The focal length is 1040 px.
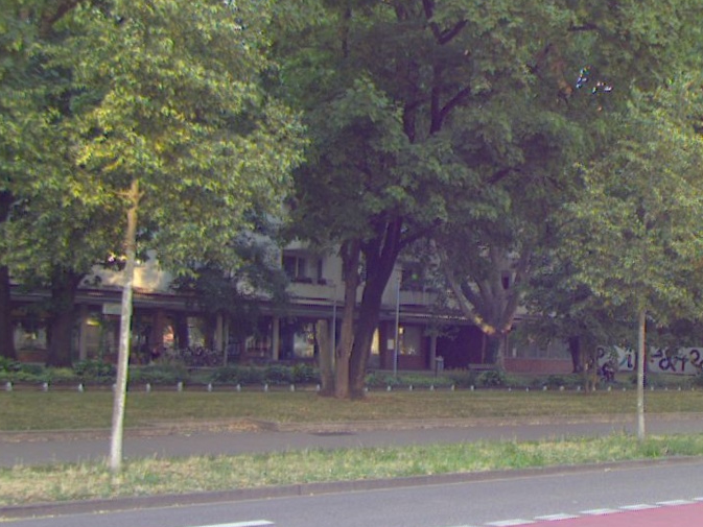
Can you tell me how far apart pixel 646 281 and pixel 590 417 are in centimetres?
612

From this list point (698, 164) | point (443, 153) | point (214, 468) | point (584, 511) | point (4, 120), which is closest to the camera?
point (584, 511)

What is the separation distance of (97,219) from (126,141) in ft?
4.85

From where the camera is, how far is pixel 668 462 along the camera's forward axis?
1616 cm

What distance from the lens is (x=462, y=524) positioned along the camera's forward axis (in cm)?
955

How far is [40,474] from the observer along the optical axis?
12.2 m

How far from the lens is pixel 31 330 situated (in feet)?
183

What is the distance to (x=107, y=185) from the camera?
12.6 m

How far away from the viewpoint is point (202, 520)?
390 inches

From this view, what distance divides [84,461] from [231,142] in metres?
4.52

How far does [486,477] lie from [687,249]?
236 inches

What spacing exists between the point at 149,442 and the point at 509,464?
5.50m

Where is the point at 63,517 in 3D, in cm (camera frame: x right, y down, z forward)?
(-282, 240, 1017)

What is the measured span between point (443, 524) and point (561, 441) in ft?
30.0

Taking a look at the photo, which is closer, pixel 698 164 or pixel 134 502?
pixel 134 502

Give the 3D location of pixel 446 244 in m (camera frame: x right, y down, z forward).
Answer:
(2.32, -0.42, 24.97)

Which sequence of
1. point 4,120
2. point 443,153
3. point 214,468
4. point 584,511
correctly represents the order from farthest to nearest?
point 443,153 → point 214,468 → point 4,120 → point 584,511

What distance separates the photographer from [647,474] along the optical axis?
560 inches

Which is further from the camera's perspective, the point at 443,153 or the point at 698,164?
the point at 698,164

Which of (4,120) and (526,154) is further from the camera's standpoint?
(526,154)

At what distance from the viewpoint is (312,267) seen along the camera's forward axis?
64846mm

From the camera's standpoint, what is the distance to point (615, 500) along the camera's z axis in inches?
448

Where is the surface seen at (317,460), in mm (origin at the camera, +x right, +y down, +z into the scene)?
(-484, 2690, 14564)
